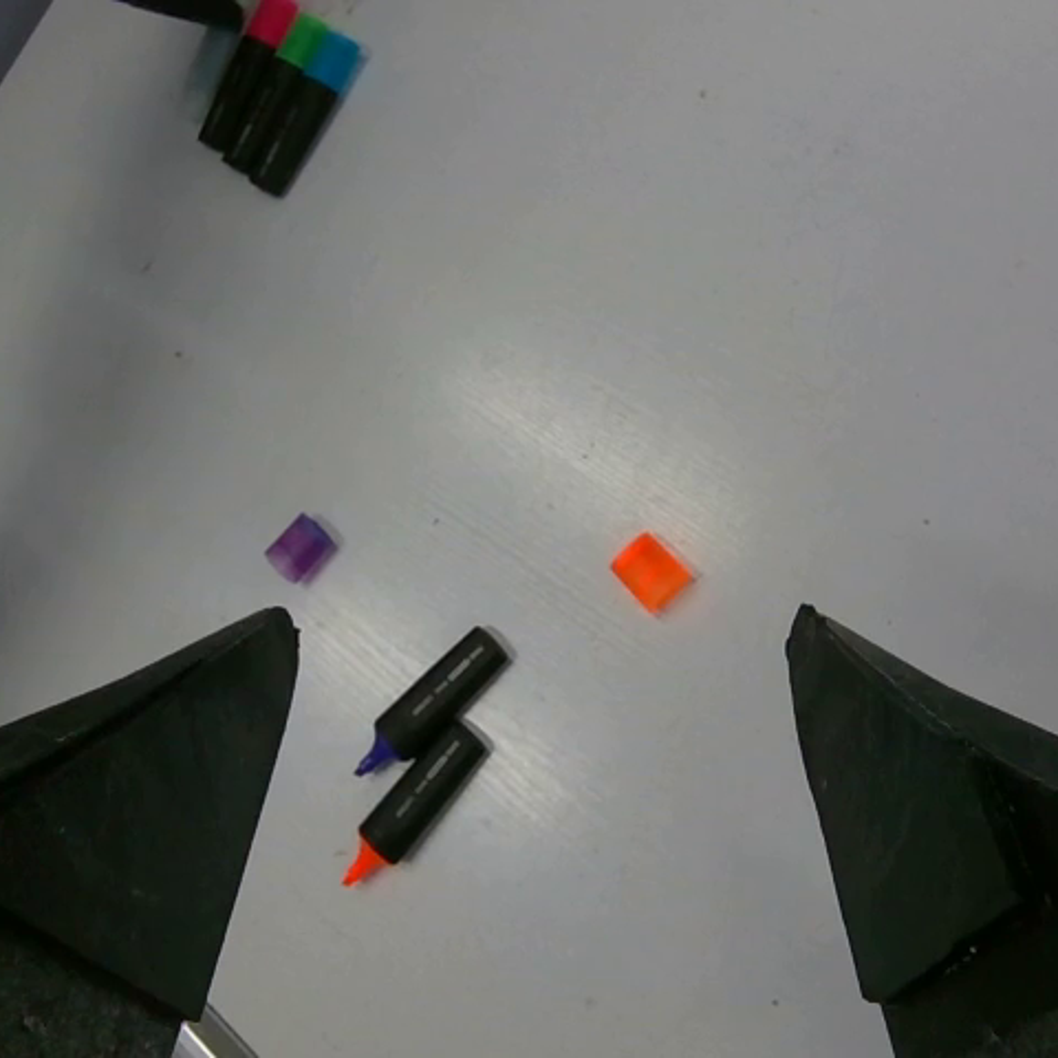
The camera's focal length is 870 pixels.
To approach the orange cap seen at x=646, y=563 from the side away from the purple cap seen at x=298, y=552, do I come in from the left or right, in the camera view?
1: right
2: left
1
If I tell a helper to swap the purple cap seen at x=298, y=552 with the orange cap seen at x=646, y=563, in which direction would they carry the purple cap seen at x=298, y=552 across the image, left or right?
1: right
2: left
1
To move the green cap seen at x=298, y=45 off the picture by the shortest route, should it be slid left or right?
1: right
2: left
2
